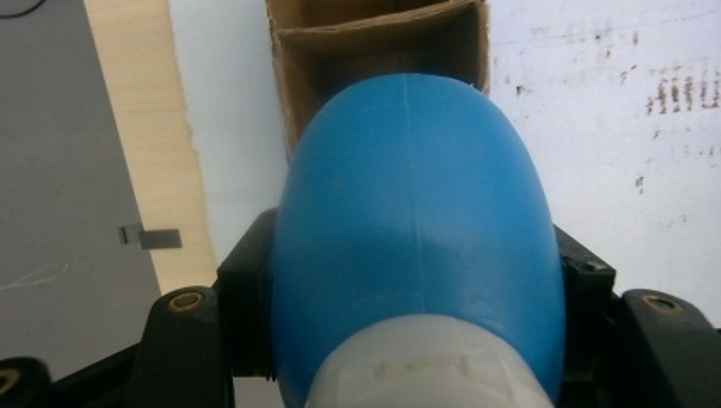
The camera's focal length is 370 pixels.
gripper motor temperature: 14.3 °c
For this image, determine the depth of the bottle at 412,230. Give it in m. 0.066 metres
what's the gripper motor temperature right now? the gripper motor is at 14.3 °c.
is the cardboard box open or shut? open
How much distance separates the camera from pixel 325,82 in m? 0.314 metres
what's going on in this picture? a black gripper is holding a smooth blue object with a whitish end, with an open cardboard box behind it on a light surface.
